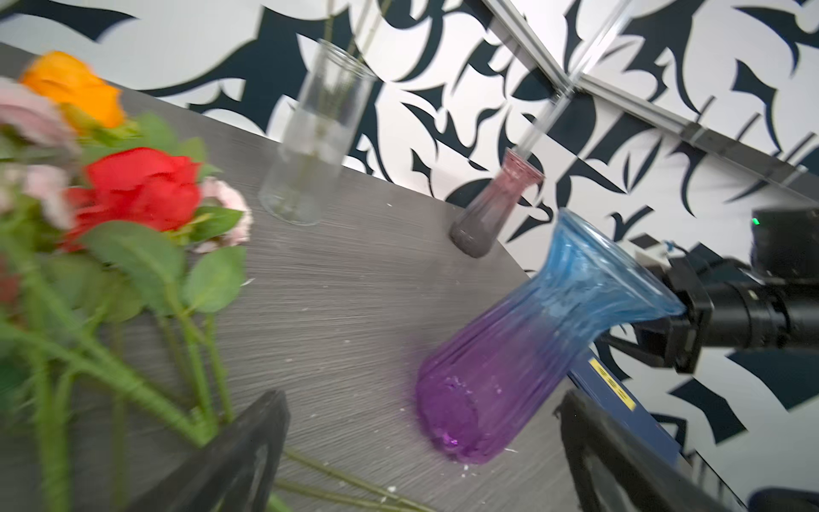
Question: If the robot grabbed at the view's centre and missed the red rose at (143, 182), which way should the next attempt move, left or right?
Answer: left

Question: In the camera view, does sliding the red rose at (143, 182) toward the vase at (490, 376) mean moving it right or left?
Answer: right

